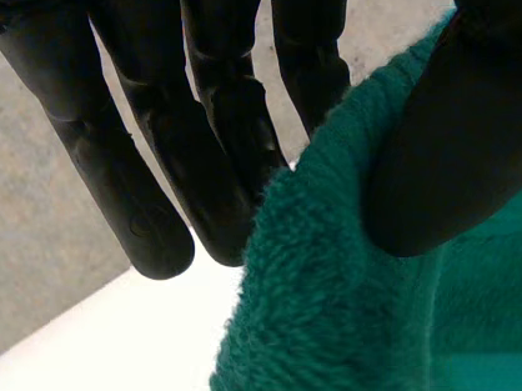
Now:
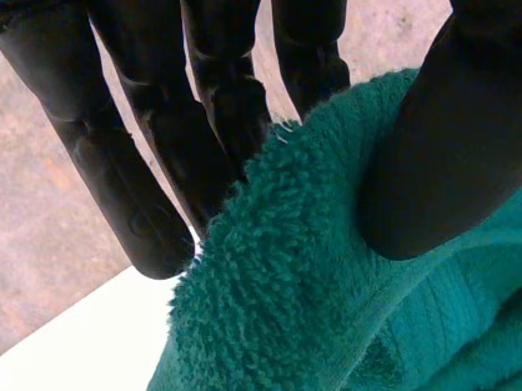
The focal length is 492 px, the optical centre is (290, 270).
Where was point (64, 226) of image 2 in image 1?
[14, 261]
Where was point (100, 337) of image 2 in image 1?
[42, 375]
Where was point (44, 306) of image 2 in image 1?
out of view
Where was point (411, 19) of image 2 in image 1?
[364, 59]
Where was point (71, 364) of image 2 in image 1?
out of view
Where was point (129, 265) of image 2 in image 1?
[81, 299]
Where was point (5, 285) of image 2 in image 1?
out of view
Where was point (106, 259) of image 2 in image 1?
[58, 293]
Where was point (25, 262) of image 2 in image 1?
out of view
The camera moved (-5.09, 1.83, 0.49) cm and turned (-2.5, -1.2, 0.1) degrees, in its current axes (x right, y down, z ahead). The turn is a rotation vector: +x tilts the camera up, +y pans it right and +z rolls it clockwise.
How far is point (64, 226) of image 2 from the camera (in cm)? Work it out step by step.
Match in image 1: (14, 261)
Lens distortion: small
Without the rotation = (14, 261) rotated by (2.5, 1.2, -0.1) degrees = (27, 240)
Parallax in x = 27 - 64 = -37 px
Pixels from centre = 27 - 290 = -263 px
Depth = (focal length · move right - pixels from centre · move ahead) / parallax = (492 · (-5.09) - (-263) · 0.49) / (-37) = (-2504.28 - (-128.87)) / (-37) = -2375.41 / (-37) = 64.2 cm
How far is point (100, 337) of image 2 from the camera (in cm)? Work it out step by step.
Match in image 1: (42, 375)
Lens distortion: small
Without the rotation = (42, 375) rotated by (2.5, 1.2, -0.1) degrees = (57, 352)
Parallax in x = 57 - 100 = -43 px
Pixels from centre = 57 - 290 = -233 px
Depth = (focal length · move right - pixels from centre · move ahead) / parallax = (492 · (-5.09) - (-233) · 0.49) / (-43) = (-2504.28 - (-114.17)) / (-43) = -2390.11 / (-43) = 55.6 cm
